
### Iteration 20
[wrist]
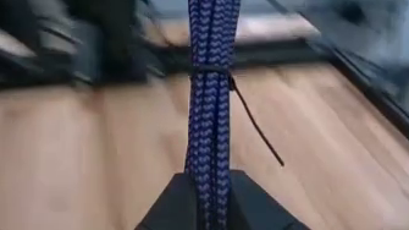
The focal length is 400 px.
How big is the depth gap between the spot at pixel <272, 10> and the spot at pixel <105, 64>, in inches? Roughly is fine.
96 inches

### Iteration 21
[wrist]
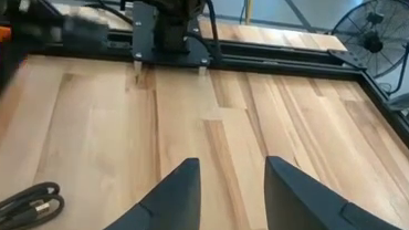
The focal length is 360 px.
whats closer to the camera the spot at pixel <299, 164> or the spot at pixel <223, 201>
the spot at pixel <223, 201>
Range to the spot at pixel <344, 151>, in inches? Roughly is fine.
20 inches
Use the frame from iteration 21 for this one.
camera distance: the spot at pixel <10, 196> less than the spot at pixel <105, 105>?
yes
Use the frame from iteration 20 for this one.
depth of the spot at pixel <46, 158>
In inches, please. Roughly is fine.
18 inches

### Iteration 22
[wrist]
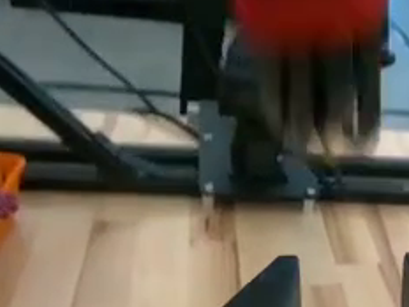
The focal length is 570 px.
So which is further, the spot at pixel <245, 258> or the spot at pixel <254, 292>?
the spot at pixel <245, 258>
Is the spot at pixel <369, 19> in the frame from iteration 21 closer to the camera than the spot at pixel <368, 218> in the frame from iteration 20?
no
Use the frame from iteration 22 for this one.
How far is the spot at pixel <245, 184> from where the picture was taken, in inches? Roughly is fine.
24 inches

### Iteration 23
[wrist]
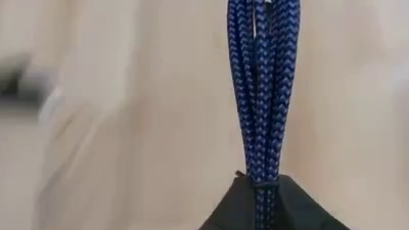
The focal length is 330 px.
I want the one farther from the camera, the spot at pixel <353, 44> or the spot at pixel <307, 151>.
the spot at pixel <353, 44>
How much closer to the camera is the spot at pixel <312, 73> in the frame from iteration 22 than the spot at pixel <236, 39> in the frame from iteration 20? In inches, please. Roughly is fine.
23 inches
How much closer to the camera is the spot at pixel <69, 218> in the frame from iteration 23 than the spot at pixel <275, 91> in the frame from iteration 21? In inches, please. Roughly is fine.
16 inches
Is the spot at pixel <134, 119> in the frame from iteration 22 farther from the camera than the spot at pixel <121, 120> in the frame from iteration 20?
yes
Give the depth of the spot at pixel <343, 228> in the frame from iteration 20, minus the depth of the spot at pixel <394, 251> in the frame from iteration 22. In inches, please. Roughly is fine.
-5 inches
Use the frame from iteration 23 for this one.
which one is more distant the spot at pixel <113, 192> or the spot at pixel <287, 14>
the spot at pixel <113, 192>
